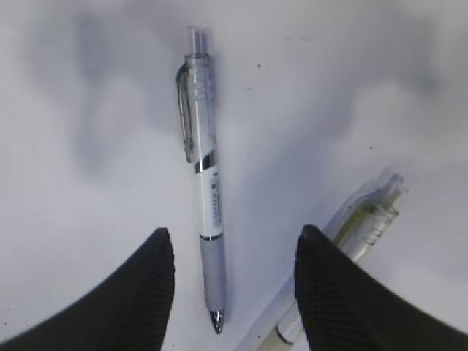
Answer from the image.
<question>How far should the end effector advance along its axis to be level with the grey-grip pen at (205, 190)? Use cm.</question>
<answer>5</answer>
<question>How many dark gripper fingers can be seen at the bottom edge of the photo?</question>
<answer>Two dark gripper fingers can be seen.</answer>
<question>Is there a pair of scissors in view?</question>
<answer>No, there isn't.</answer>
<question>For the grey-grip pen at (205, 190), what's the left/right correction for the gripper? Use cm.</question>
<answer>1 to the left</answer>
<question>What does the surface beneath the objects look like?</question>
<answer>It is a smooth, pale surface with soft, blurry shadows or reflections.</answer>
